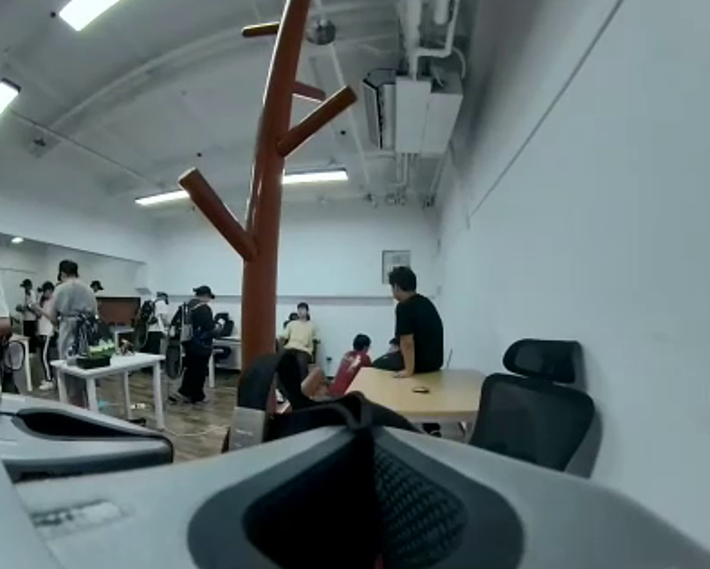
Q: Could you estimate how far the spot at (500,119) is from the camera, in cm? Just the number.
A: 155.5
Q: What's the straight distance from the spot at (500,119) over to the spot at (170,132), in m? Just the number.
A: 3.616
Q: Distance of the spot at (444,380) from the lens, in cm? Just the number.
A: 179.7
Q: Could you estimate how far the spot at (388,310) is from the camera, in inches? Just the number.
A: 170.5
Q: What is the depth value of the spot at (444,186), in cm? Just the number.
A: 357.0
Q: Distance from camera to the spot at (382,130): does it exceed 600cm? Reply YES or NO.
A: NO
